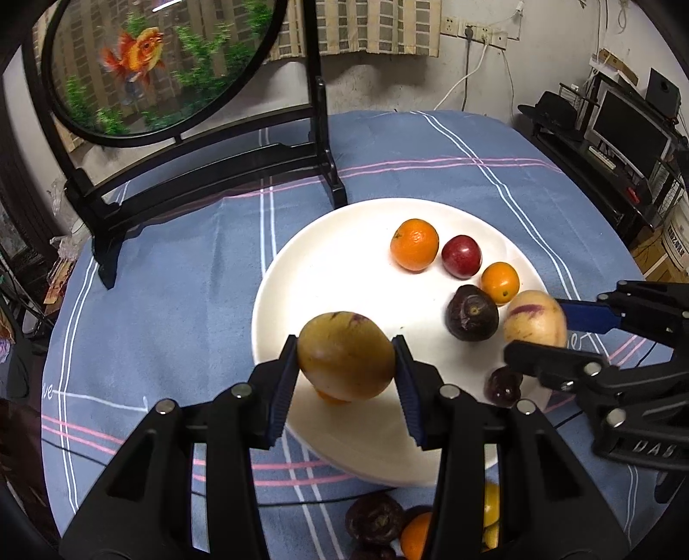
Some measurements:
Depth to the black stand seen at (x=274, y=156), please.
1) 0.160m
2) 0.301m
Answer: 2
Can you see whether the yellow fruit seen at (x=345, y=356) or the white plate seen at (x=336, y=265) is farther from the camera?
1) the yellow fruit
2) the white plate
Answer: 2
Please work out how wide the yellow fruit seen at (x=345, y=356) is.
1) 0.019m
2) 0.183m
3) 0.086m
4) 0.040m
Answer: 4
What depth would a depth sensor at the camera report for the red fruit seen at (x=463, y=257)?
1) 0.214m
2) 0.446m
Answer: 1
